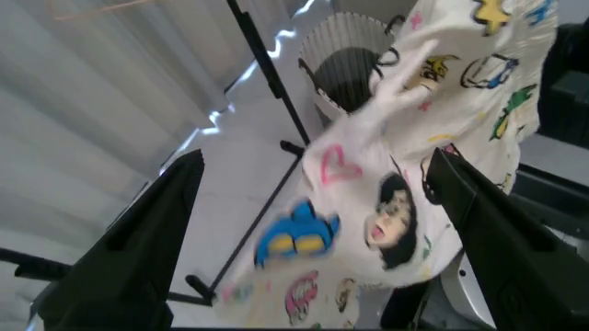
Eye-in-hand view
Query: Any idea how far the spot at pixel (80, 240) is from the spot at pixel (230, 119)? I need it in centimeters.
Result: 93.7 cm
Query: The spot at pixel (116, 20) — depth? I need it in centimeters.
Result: 115.7 cm
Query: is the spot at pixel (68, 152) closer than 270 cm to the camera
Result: yep
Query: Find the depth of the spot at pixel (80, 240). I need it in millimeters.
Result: 1402 mm
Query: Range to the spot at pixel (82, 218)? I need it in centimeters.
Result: 138.7 cm
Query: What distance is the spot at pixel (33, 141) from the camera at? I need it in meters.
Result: 1.119 m
